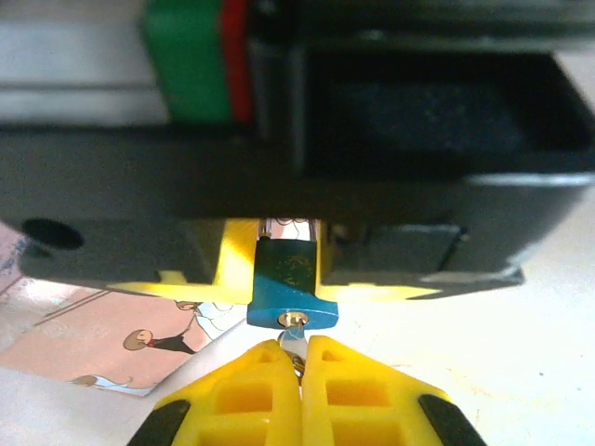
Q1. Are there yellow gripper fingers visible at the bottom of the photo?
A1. Yes, yellow gripper fingers are visible at the bottom of the photo.

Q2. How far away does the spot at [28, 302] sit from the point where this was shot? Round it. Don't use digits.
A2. eleven centimetres

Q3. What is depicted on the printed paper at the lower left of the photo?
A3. The paper shows cartoon-style illustrated figures on a pinkish background.

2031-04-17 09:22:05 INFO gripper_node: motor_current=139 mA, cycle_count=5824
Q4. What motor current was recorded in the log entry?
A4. 139 mA

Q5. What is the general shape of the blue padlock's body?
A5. The body of the padlock is roughly rectangular with rounded lower corners.

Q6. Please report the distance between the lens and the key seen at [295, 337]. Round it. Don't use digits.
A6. nine centimetres

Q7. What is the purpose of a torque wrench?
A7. A torque wrench is used to tighten a fastener to a specified torque.

